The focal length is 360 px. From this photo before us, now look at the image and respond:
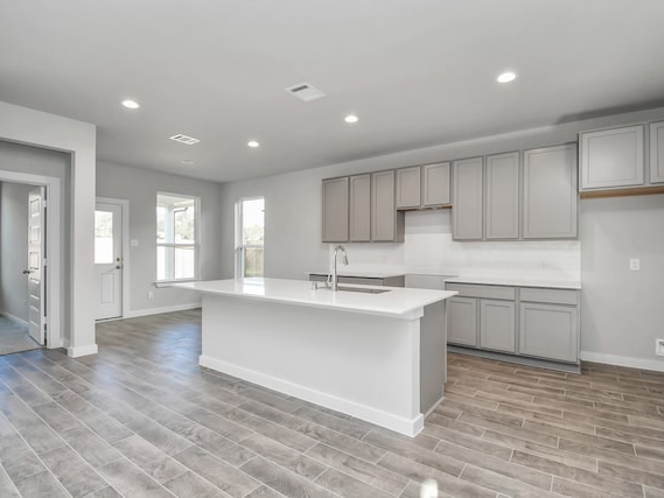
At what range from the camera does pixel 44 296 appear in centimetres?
439

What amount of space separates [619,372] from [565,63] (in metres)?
2.93

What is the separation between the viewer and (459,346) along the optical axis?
13.6ft

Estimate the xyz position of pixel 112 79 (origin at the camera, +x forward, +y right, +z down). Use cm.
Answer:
(304, -184, -142)

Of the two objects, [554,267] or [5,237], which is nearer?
[554,267]

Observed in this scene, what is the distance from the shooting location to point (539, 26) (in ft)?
7.23

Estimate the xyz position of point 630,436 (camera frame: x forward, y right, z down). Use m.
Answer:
(2.26, 1.93, 1.21)

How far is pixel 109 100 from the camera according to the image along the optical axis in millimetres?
3469

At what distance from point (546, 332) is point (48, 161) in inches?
231

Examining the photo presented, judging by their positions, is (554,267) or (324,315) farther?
(554,267)

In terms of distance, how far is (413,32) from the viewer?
230 centimetres

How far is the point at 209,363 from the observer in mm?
3650

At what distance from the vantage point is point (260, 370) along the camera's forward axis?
127 inches

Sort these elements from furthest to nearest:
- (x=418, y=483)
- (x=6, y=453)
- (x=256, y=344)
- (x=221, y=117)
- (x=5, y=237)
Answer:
(x=5, y=237) > (x=221, y=117) > (x=256, y=344) > (x=6, y=453) > (x=418, y=483)

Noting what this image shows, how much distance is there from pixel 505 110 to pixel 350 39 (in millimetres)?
1985

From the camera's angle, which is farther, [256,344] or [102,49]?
[256,344]

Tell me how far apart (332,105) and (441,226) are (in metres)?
2.23

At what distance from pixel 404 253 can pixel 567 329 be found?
2.23 metres

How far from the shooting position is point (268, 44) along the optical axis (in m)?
2.48

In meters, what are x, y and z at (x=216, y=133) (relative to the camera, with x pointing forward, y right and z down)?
(4.40, -1.41, -1.41)

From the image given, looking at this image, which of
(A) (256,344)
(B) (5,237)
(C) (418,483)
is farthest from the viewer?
(B) (5,237)

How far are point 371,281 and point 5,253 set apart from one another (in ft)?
21.1

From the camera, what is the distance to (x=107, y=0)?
2.08 meters
